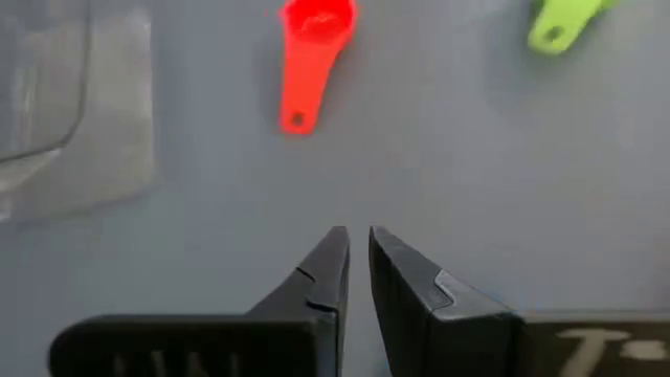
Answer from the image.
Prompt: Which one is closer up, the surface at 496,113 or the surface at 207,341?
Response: Going with the surface at 207,341.

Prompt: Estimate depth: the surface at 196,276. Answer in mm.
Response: I'd estimate 259 mm.

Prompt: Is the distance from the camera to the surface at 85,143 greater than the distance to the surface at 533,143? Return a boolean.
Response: true

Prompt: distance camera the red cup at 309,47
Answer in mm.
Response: It's roughly 278 mm from the lens.

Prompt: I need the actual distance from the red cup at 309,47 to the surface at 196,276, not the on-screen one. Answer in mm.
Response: Looks like 204 mm.

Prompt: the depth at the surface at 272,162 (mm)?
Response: About 280 mm.

